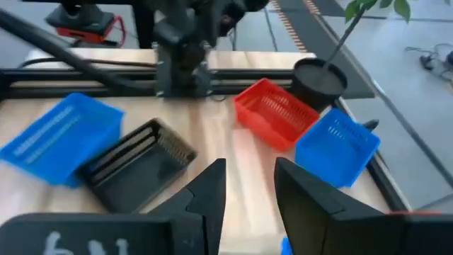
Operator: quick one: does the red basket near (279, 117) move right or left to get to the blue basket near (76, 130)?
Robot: left
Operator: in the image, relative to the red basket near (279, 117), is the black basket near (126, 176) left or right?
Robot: left
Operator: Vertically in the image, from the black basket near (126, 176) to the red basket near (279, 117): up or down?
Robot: up
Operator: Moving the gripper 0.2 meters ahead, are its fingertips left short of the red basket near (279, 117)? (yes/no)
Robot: yes
